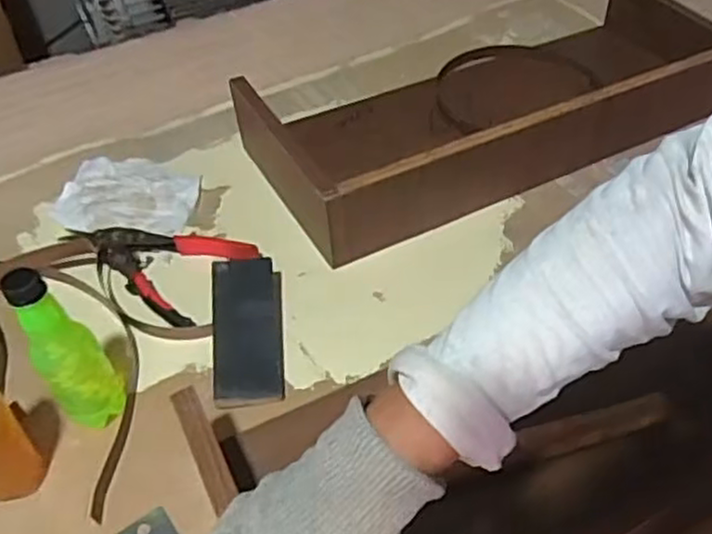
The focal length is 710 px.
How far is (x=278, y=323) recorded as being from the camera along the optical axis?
795mm

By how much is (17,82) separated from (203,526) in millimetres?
847

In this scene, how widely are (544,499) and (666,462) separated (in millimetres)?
128

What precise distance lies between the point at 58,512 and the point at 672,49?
1.02 meters

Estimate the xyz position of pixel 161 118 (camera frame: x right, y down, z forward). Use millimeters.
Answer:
(-286, -225, 1137)

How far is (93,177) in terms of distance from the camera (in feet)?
3.28

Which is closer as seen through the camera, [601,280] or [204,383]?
[601,280]

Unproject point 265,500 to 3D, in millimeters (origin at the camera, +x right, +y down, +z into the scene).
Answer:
(-41, 113, 351)

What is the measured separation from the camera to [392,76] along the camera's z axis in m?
1.16

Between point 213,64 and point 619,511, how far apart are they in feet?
3.10

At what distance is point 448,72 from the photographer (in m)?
1.13

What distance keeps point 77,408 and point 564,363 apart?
0.52 m

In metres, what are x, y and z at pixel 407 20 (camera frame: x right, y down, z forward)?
(0.099, -0.437, 1.271)

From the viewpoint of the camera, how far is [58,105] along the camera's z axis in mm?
1160

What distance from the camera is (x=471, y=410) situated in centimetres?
33.9

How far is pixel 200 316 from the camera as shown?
81.8cm

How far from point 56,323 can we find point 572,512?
0.49 meters

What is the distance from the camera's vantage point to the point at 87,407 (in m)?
0.72

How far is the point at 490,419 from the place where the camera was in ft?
1.12

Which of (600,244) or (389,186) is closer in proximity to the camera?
(600,244)
